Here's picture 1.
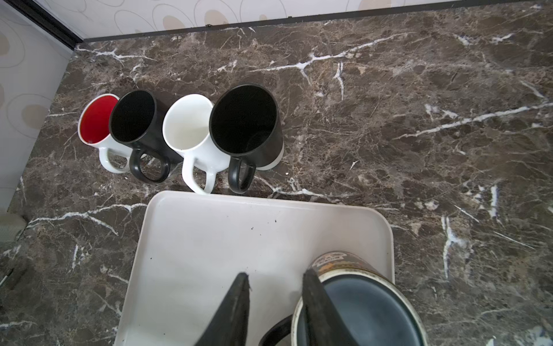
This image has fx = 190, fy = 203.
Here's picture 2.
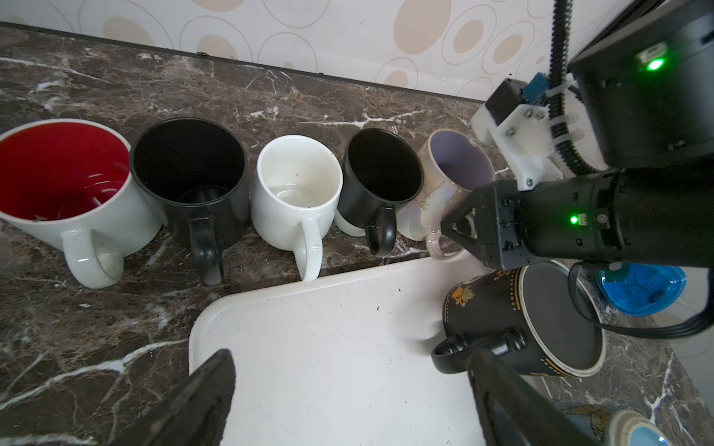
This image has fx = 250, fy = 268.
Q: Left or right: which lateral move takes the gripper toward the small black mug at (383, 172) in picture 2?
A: right
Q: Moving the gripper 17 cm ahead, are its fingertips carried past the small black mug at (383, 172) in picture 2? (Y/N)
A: N
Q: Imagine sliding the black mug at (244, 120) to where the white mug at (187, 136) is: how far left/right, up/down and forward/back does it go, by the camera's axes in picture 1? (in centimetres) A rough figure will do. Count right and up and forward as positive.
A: (-9, -2, 1)
